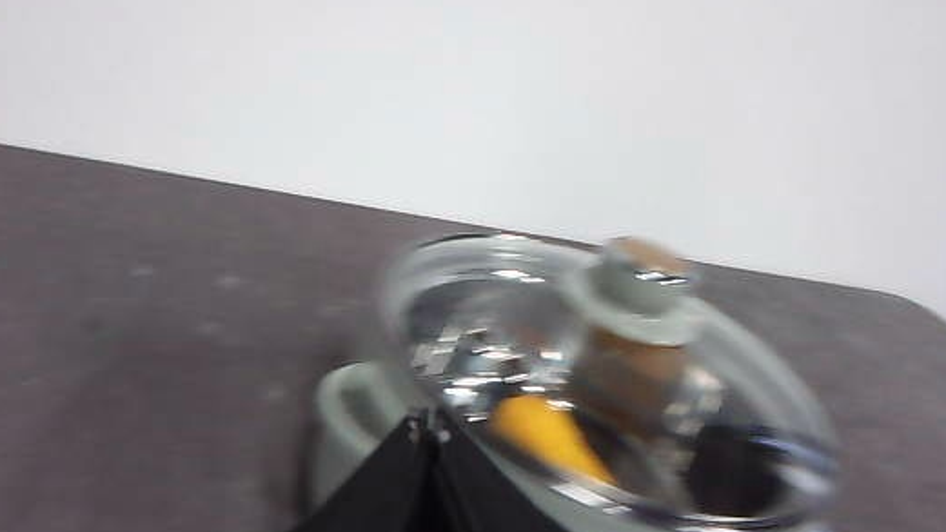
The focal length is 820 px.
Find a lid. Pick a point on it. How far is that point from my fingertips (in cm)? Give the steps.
Where the fingertips would meet: at (427, 435), depth ≈ 13.3 cm
Lid: at (532, 378), depth ≈ 50.5 cm
Forward = object depth - fingertip depth = 50.5 - 13.3 = 37.2 cm
Right of the fingertips ≈ 6.5 cm
Down from the fingertips ≈ 4.0 cm
Straight-line distance = √(forward² + right² + down²) = √(37.2² + 6.5² + 4.0²) = 38.0 cm
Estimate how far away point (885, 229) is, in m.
1.092
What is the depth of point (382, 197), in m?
0.887
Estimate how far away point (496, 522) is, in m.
0.092
